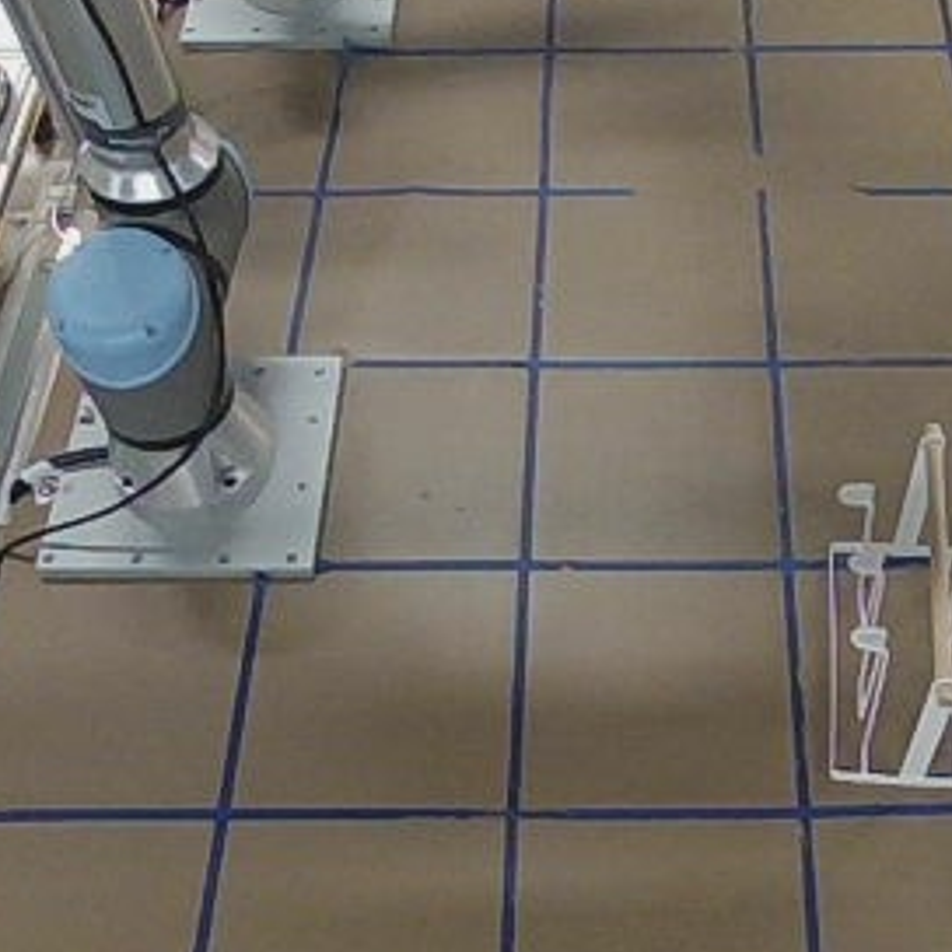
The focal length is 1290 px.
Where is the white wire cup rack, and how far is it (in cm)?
(908, 614), 114.6 cm
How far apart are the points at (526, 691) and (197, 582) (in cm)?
32.4
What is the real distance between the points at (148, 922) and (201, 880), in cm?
5.0
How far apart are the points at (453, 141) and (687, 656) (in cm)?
70.7
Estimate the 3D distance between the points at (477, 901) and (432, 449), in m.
0.46
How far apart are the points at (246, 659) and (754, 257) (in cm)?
67.2
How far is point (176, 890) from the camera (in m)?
1.03
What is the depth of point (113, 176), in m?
1.06
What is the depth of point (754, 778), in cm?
107.8
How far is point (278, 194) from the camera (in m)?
1.42
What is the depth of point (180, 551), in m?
1.18
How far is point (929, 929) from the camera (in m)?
1.01
